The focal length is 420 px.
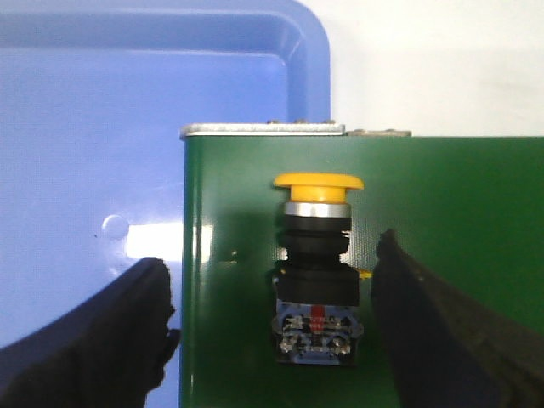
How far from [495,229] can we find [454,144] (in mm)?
46

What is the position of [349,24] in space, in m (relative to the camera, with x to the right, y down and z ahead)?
(0.053, -0.110, 0.286)

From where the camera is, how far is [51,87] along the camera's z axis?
27.2 cm

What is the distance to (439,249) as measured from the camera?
20.1 centimetres

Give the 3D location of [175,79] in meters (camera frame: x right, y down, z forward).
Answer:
(-0.064, -0.069, 0.275)

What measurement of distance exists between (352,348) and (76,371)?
119 mm

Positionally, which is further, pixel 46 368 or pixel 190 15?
pixel 190 15

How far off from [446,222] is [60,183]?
0.228 m

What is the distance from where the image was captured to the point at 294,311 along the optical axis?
0.168 metres

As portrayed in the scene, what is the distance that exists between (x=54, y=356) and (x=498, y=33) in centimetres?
31.8

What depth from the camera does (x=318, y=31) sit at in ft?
0.826

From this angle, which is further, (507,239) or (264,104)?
(264,104)

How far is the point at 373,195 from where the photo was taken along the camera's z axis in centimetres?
20.4

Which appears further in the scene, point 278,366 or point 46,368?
point 278,366

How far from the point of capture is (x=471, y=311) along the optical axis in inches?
3.21

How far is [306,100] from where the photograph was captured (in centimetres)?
25.2

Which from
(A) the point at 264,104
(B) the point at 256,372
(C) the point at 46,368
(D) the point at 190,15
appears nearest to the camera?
(C) the point at 46,368

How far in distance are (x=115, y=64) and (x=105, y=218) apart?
10.1cm

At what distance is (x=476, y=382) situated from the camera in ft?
0.233

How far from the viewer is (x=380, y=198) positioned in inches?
8.03

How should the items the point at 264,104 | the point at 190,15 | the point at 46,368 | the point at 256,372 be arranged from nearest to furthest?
1. the point at 46,368
2. the point at 256,372
3. the point at 190,15
4. the point at 264,104

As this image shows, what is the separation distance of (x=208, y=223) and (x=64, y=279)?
0.390ft

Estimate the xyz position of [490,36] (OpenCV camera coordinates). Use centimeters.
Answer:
(14.9, -10.2, 28.7)
